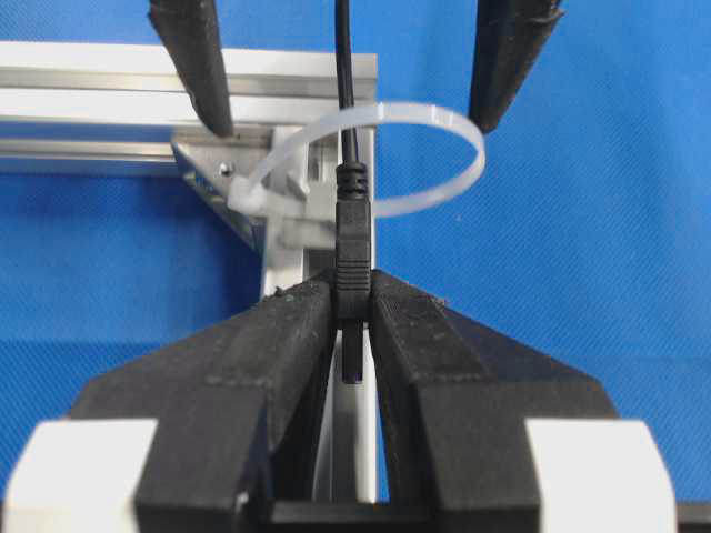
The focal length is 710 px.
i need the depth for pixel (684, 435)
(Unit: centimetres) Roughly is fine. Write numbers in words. nineteen centimetres
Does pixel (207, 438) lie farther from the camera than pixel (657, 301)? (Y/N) N
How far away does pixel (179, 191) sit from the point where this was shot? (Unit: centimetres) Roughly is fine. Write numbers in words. twenty-two centimetres
